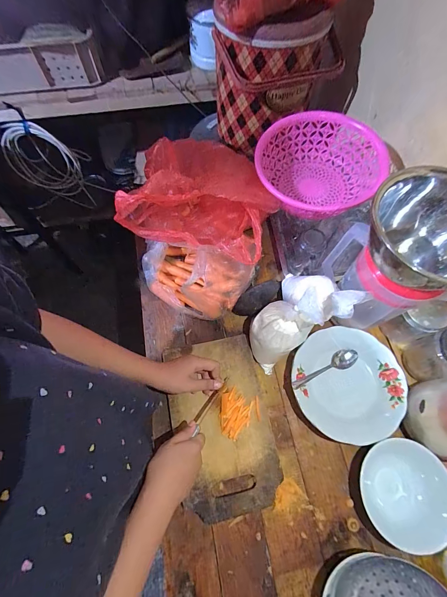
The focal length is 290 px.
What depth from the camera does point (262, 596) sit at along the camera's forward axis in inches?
17.86

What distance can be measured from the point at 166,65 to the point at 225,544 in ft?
4.590

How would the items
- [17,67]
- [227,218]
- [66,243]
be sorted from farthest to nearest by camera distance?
1. [66,243]
2. [17,67]
3. [227,218]

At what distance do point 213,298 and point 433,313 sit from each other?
425 millimetres

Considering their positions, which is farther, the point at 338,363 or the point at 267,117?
the point at 267,117

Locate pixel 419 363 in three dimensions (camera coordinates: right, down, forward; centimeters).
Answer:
(39.8, 13.3, 58.5)

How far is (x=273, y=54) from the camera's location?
645 millimetres

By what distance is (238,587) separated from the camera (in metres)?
0.458

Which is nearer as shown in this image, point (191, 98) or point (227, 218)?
point (227, 218)

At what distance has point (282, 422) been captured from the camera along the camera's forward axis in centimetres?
55.6

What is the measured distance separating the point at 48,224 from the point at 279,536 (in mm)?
1531

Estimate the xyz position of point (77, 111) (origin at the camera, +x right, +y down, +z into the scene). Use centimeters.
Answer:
(-50.7, -64.7, 99.9)

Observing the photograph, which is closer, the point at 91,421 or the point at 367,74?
the point at 91,421

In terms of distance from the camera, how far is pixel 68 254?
1.469 meters

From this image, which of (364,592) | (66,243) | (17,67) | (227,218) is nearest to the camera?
(364,592)

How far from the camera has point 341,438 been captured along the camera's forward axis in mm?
501

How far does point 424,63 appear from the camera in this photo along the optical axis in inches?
24.04

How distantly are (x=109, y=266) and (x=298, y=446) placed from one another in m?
1.263

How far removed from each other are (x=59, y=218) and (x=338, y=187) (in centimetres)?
129.5

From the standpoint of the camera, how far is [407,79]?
64.9cm

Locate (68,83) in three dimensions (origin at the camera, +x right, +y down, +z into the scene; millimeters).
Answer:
(-516, -716, 960)

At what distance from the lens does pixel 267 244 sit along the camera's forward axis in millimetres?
707

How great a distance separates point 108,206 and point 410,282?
1.357 metres
